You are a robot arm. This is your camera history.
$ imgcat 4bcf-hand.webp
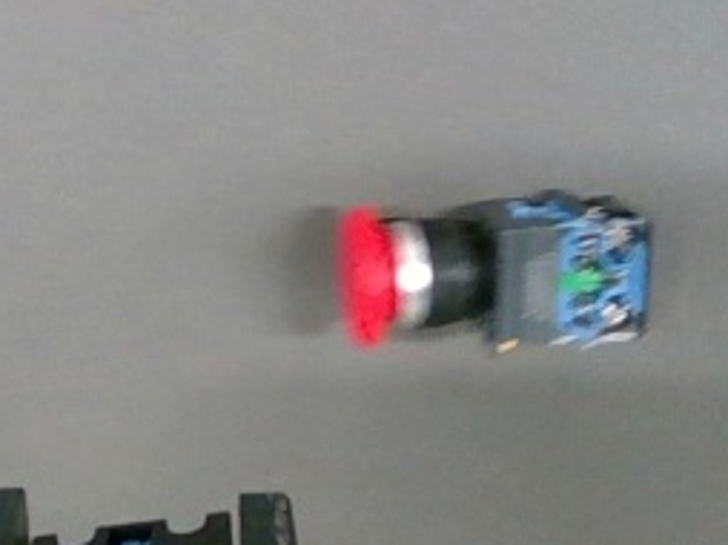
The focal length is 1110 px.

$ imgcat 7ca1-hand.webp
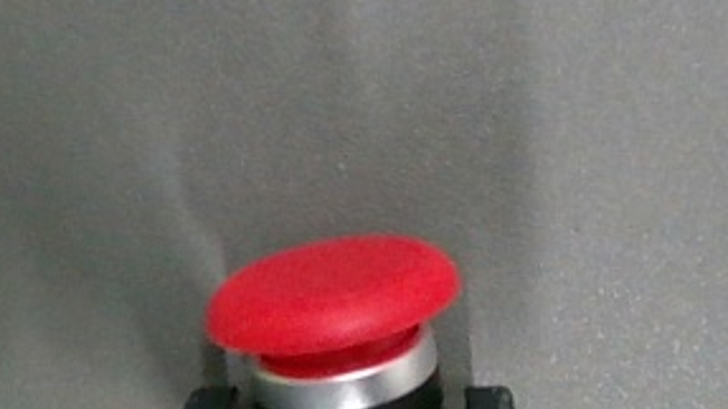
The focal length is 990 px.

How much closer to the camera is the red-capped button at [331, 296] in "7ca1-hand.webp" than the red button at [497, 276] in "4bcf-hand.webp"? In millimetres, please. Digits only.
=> 146
